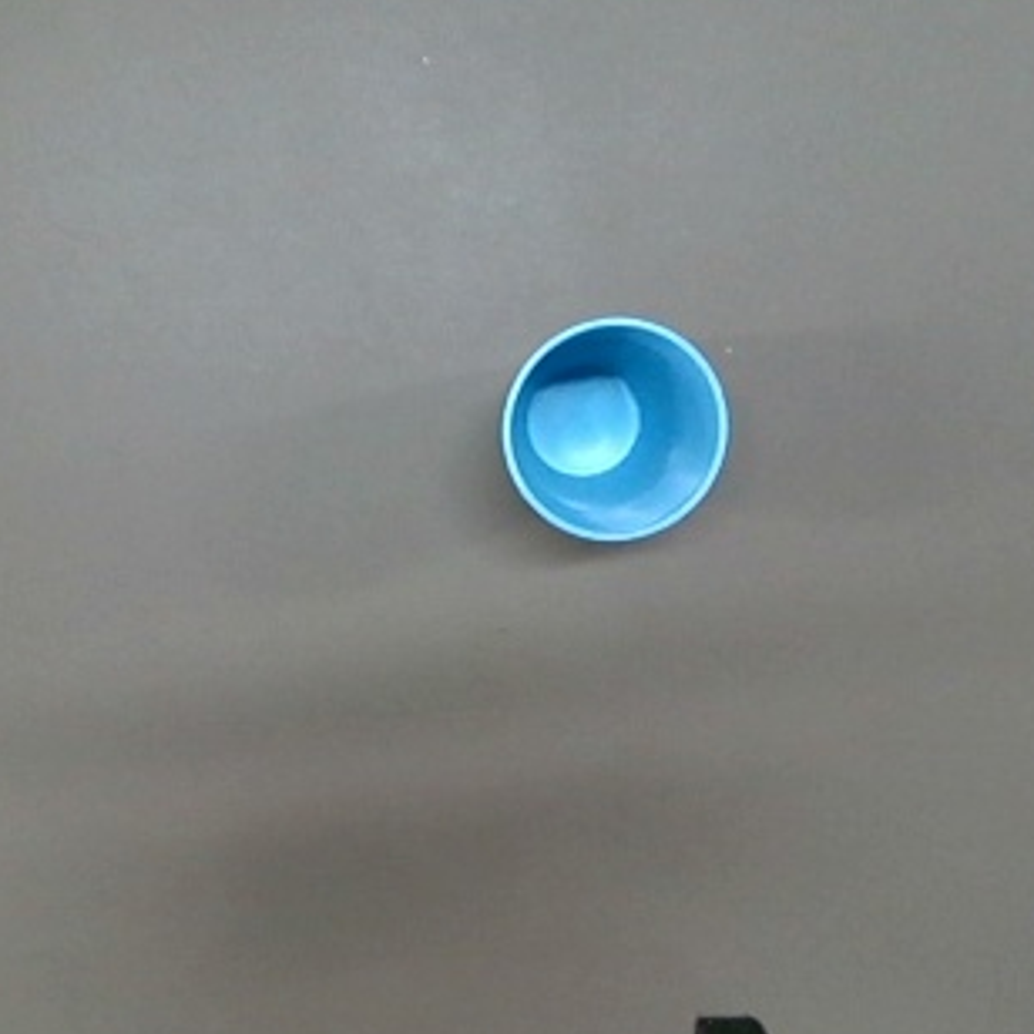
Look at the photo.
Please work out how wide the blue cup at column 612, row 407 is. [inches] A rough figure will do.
About 4 inches, judging by the image.
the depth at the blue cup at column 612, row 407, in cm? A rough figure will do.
Maybe 57 centimeters.
